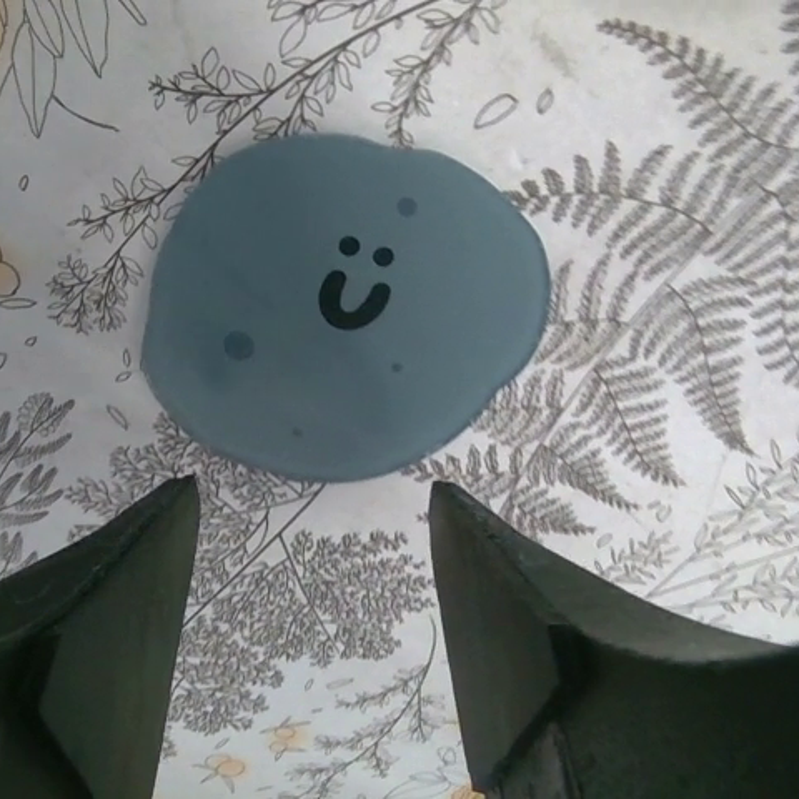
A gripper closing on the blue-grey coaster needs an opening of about 8.5 centimeters.
